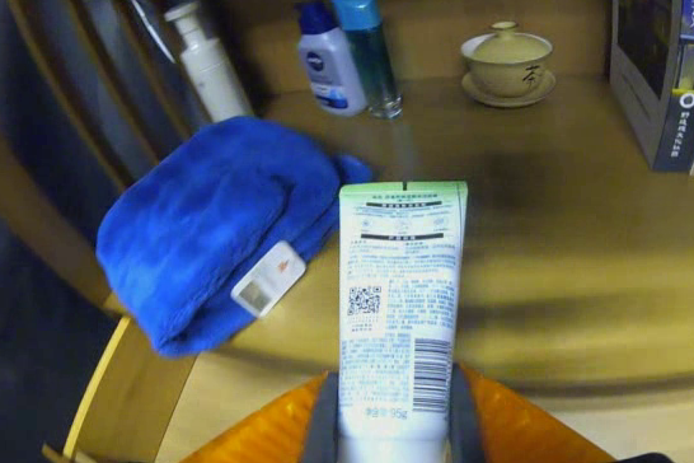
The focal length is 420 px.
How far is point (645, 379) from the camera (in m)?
0.17
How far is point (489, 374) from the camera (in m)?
0.20
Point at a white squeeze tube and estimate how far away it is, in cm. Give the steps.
Position in the image: (398, 299)
Edge pixels: (340, 343), (453, 344)
Size in the image = sqrt((453 - 340)^2 + (344 - 343)^2) = 113 px
Physical size: about 3.4 cm
Distance from the camera = focal length * physical size / size in the image = 420 * 3.4 / 113 = 12.6 cm
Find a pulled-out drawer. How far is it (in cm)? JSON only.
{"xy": [651, 431], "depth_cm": 24.0}
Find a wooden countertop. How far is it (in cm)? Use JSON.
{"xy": [612, 247], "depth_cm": 23.9}
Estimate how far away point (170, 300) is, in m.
0.20
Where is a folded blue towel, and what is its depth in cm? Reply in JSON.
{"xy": [211, 228], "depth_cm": 22.8}
